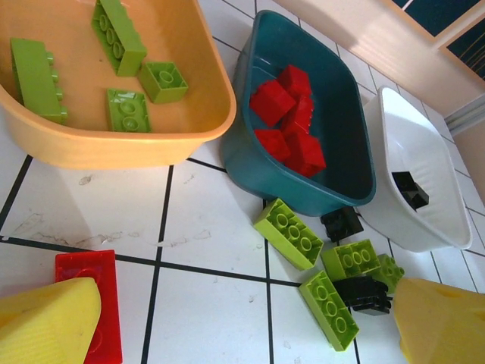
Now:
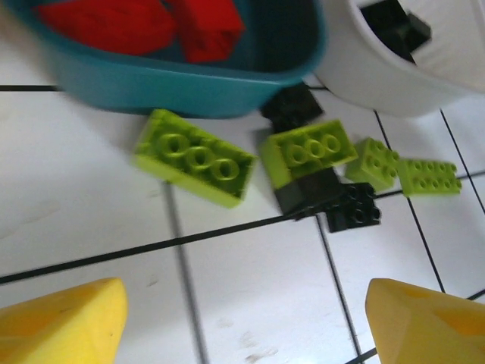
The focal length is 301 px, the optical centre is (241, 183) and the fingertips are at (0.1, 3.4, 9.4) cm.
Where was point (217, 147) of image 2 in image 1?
[303, 230]
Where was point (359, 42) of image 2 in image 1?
[389, 193]
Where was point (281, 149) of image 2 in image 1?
[339, 256]
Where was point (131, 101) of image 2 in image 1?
[262, 188]
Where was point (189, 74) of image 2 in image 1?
[304, 182]
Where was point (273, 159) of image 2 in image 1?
[333, 260]
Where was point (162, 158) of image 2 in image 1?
[275, 226]
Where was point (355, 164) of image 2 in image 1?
[376, 270]
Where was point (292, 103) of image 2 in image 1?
[346, 219]
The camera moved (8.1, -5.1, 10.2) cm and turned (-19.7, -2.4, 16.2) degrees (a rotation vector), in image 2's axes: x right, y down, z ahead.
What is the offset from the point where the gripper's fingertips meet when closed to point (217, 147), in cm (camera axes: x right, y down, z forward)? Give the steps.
Same point in image 1: (303, 230)
Lens distortion: small
Without the rotation = (303, 230) rotated by (19.7, 2.4, -16.2) degrees = (313, 105)
Parallax in x = 313 - 217 = 96 px
Pixels from centre = 313 - 241 = 72 px
Depth = (focal length * move right - pixels from centre * move ahead) / parallax = (301 * 8.1 - 72 * 10.2) / 96 = (2438.1 - 734.4) / 96 = 1703.7 / 96 = 17.7 cm
Right of the camera = (x - centre x) * depth / focal length = (217 - 241) * 17.7 / 301 = -1.4 cm
Down from the camera = (y - centre y) * depth / focal length = (147 - 183) * 17.7 / 301 = -2.1 cm
From the fingertips = (right, down, depth) - fingertips = (-1.4, -2.1, 17.7) - (0.1, 3.4, 9.4) = (-1.5, -5.5, 8.3) cm
Between the fingers? no
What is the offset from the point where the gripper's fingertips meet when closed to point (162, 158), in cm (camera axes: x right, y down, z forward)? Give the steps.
Same point in image 1: (275, 226)
Lens distortion: small
Without the rotation = (275, 226) rotated by (19.7, 2.4, -16.2) degrees = (284, 109)
Parallax in x = 284 - 162 = 122 px
Pixels from centre = 284 - 241 = 43 px
Depth = (focal length * move right - pixels from centre * move ahead) / parallax = (301 * 8.1 - 43 * 10.2) / 122 = (2438.1 - 438.6) / 122 = 1999.5 / 122 = 16.4 cm
Right of the camera = (x - centre x) * depth / focal length = (162 - 241) * 16.4 / 301 = -4.3 cm
Down from the camera = (y - centre y) * depth / focal length = (158 - 183) * 16.4 / 301 = -1.4 cm
From the fingertips = (right, down, depth) - fingertips = (-4.3, -1.4, 16.4) - (0.1, 3.4, 9.4) = (-4.4, -4.8, 7.0) cm
Between the fingers? no
